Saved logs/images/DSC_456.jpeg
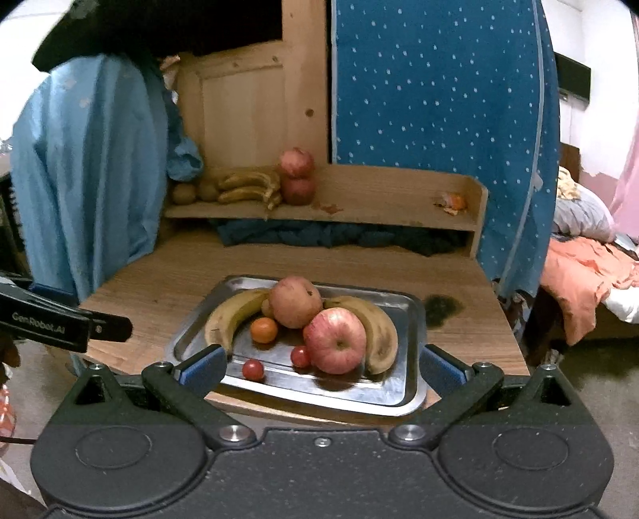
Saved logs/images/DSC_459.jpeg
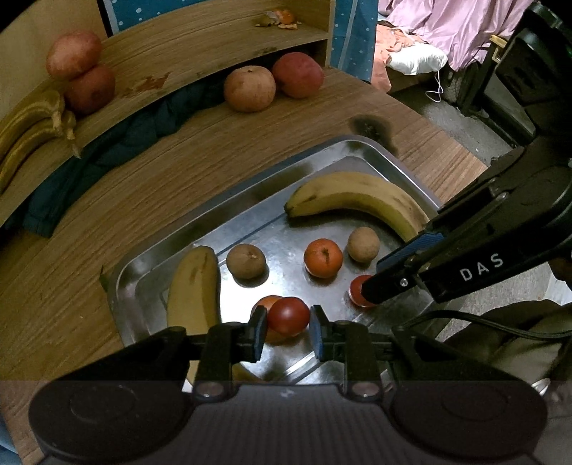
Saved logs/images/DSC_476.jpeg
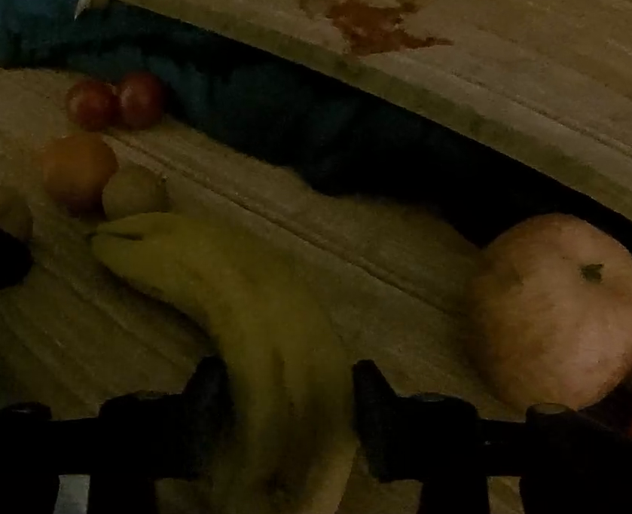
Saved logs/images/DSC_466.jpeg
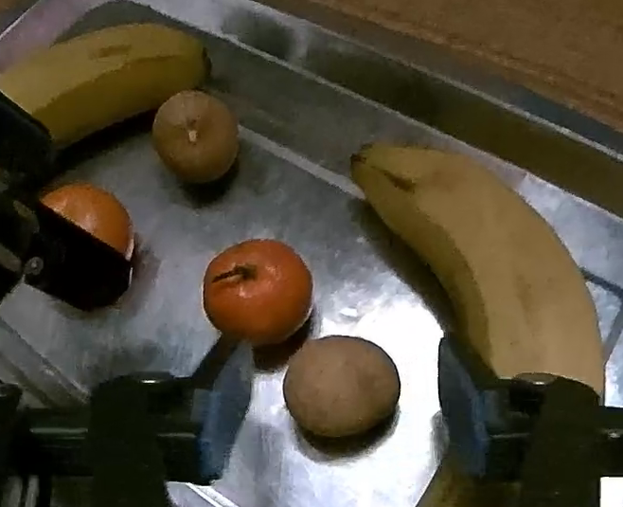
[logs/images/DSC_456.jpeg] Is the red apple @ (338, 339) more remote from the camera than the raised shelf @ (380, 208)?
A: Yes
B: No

B

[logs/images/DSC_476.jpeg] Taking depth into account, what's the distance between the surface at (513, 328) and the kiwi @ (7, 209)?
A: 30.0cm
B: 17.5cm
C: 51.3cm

B

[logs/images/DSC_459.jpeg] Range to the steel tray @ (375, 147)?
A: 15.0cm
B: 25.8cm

B

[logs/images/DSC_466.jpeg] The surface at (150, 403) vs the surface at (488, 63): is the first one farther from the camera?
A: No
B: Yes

A

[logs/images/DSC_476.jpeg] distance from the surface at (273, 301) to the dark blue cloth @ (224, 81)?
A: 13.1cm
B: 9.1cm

A

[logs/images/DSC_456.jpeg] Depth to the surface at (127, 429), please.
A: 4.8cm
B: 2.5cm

A

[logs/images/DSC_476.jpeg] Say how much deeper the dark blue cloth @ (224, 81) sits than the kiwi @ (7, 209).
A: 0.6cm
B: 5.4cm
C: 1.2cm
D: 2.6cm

B

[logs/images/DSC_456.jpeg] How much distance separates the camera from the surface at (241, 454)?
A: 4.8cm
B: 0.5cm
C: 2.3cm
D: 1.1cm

A

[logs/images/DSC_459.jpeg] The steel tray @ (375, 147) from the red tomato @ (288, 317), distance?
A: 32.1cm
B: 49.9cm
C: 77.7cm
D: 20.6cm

D

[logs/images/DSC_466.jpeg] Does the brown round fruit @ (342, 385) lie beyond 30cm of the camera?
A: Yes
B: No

B

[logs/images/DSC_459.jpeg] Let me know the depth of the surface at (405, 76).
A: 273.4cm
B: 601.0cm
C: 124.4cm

C

